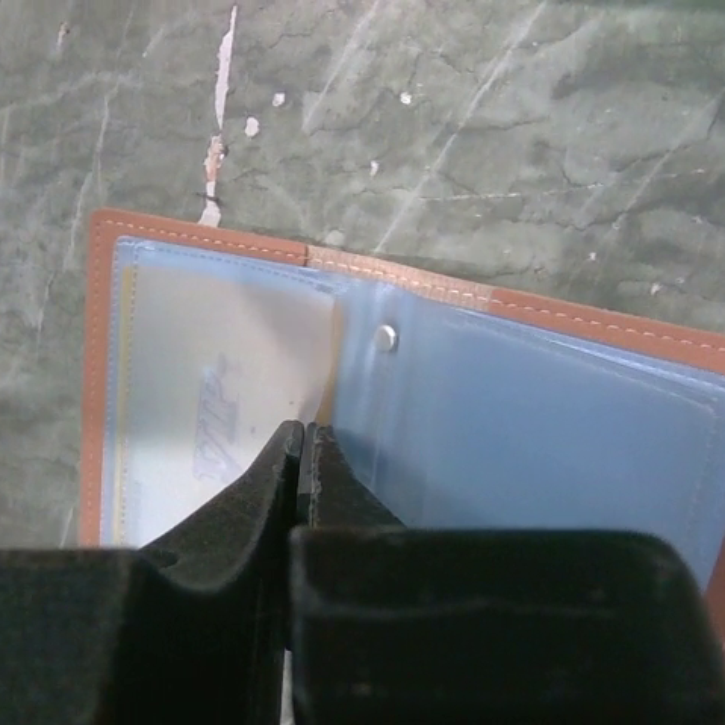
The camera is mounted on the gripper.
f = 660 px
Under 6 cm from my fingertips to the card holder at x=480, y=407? yep
